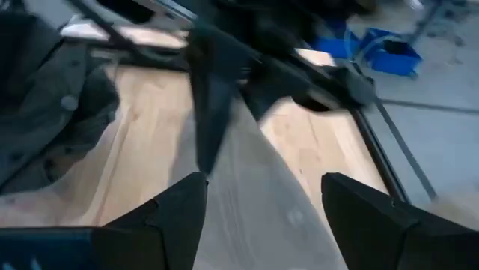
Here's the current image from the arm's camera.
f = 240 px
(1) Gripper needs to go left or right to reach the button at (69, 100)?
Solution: left
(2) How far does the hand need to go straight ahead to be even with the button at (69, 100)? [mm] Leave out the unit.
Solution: 176
